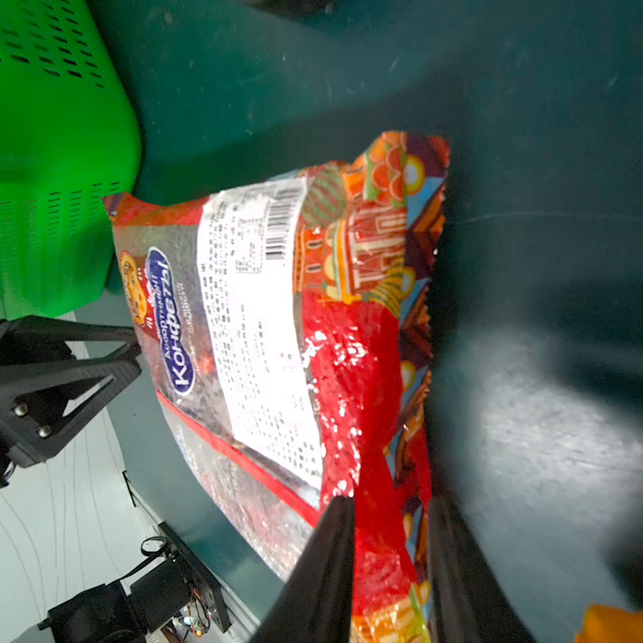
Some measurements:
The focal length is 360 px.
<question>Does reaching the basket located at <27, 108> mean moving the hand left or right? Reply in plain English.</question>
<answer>To bring the tool in line with the basket located at <27, 108>, nudge it left.</answer>
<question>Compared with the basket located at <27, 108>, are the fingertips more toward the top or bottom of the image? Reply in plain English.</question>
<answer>The fingertips are closer to the bottom edge than the basket located at <27, 108>.</answer>
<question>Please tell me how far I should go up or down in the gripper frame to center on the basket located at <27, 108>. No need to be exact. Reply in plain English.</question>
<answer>Aligning the fingers with the basket located at <27, 108>, as seen in the wrist camera, takes a vertical move of 0.10 meters up.</answer>
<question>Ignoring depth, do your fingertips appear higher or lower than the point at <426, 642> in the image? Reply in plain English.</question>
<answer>In the image, the fingertips appear higher than the point at <426, 642>.</answer>
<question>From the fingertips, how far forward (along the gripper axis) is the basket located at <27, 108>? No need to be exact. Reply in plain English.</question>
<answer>Moving straight along its axis, the tool tip reaches the level of the basket located at <27, 108> after 0.16 meters.</answer>
